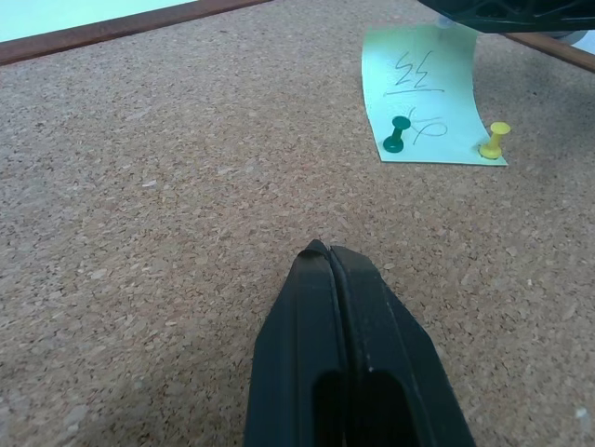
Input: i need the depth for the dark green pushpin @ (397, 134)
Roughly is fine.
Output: 14 cm.
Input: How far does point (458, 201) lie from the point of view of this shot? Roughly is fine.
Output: 13 cm.
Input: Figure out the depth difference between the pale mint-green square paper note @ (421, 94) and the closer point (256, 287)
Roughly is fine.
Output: 7 cm.
